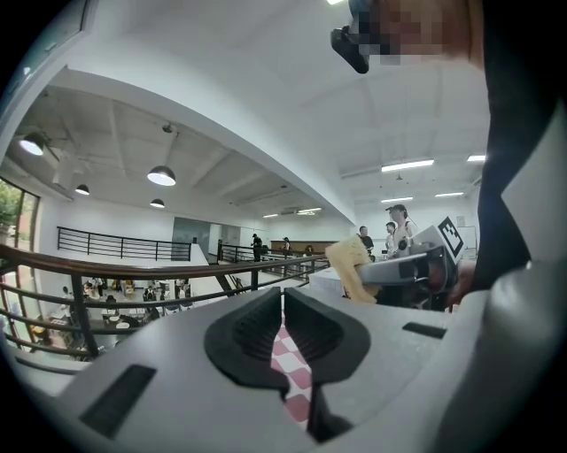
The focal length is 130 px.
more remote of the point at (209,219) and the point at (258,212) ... The point at (258,212).
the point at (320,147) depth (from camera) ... 2.83 metres.
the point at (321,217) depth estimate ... 6.30 metres.
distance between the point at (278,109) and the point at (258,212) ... 5.36 metres.
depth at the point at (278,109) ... 1.72 metres.
